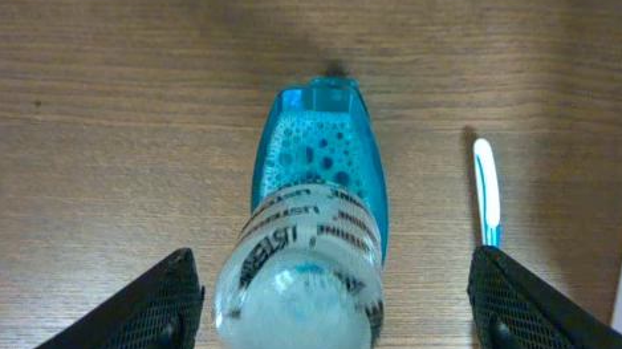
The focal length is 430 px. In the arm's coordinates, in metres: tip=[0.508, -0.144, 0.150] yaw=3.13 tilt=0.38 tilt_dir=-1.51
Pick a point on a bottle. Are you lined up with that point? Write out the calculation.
Bottle: at (299, 297)
Where the gripper would land: (335, 270)
Offset right in the picture ≈ -0.006 m
Offset up in the picture ≈ 0.001 m
Picture right, in the arm's axes = (cos(yaw), sin(yaw)) = (cos(3.13), sin(3.13)) = (-1.000, 0.012)
Picture up, in the arm's axes = (-sin(yaw), cos(yaw)) = (-0.012, -1.000)
Move = offset right × picture right + offset up × picture up = -0.006 × (-1.000, 0.012) + 0.001 × (-0.012, -1.000) = (0.006, -0.001) m
Target = tip + move = (0.508, -0.144) + (0.006, -0.001) = (0.514, -0.145) m
Distance to move = √(0.006² + (-0.001)²) = 0.006 m
Lined up (within 0.02 m)? 0.006 < 0.02, so yes
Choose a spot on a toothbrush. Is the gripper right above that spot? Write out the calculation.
Toothbrush: at (484, 157)
Where the gripper would land: (335, 270)
Offset right in the picture ≈ 0.078 m
Offset up in the picture ≈ 0.000 m
Picture right, in the arm's axes = (cos(yaw), sin(yaw)) = (cos(3.13), sin(3.13)) = (-1.000, 0.012)
Picture up, in the arm's axes = (-sin(yaw), cos(yaw)) = (-0.012, -1.000)
Move = offset right × picture right + offset up × picture up = 0.078 × (-1.000, 0.012) + 0.000 × (-0.012, -1.000) = (-0.078, 0.001) m
Target = tip + move = (0.508, -0.144) + (-0.078, 0.001) = (0.430, -0.143) m
Distance to move = √((-0.078)² + 0.001²) = 0.078 m
Lined up (within 0.02 m)? 0.078 ≥ 0.02, so no
